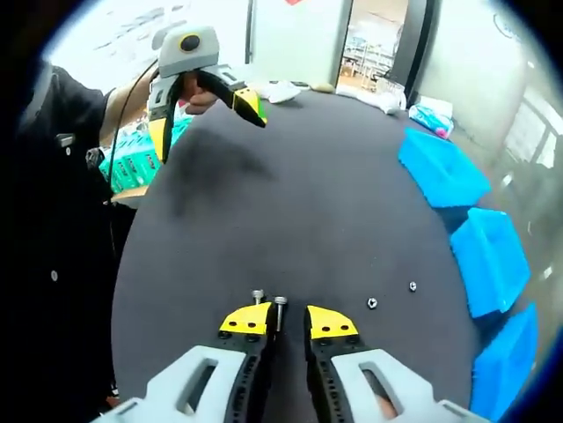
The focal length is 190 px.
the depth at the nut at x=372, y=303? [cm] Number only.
12.3
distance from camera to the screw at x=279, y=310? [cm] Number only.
11.6
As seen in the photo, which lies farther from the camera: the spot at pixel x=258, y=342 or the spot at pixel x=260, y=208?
spot at pixel x=260, y=208
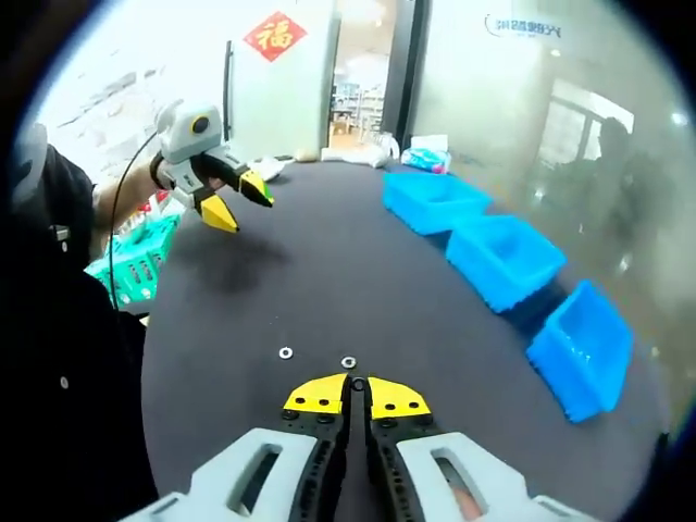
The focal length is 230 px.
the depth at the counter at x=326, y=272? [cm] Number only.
24.1
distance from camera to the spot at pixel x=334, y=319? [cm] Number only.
19.7
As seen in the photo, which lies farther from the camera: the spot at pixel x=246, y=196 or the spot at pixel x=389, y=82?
spot at pixel x=389, y=82
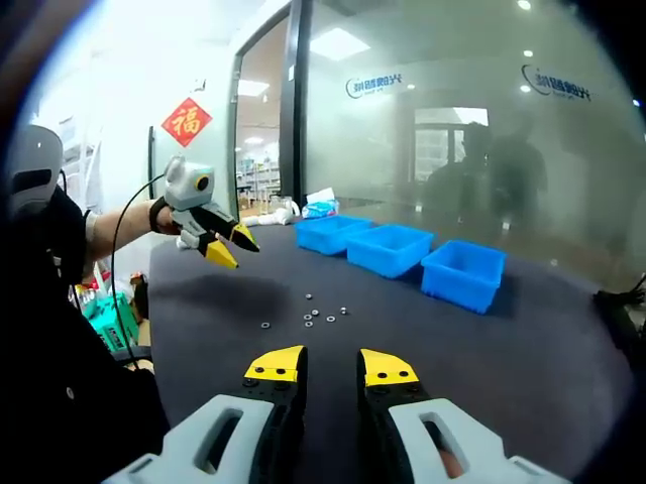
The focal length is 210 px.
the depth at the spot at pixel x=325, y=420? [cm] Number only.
12.0
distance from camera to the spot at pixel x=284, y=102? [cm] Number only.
86.6
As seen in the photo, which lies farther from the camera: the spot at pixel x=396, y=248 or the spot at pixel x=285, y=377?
spot at pixel x=396, y=248
